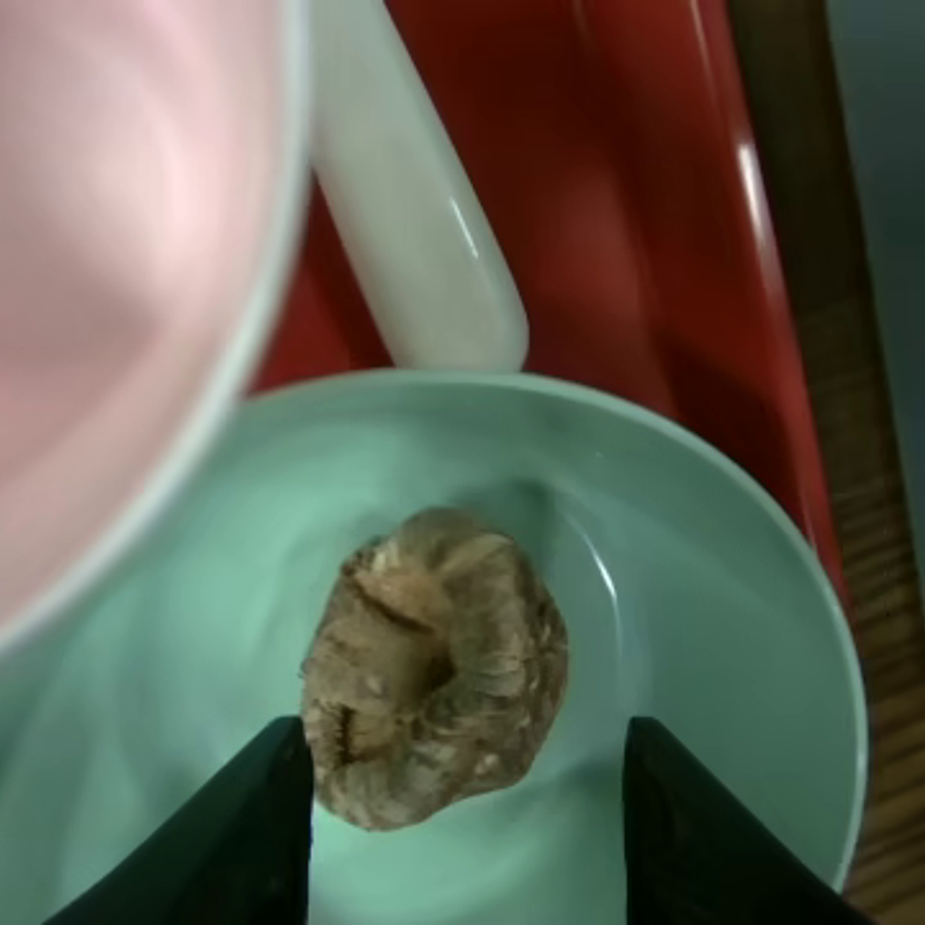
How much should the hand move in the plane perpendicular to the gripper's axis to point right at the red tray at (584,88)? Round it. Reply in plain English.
Lining up the fingers on the red tray at (584,88) means moving them 0.02 m right and 0.07 m up.

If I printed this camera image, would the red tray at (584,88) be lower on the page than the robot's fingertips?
No.

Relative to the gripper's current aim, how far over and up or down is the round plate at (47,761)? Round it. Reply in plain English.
The in-plane displacement between the gripper axis and the round plate at (47,761) amounts to 0.06 m left and 0.02 m down.

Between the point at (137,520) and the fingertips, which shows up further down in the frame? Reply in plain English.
The fingertips are further down in the frame.

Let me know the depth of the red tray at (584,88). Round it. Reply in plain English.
The camera sees the red tray at (584,88) at a depth of 0.13 m.

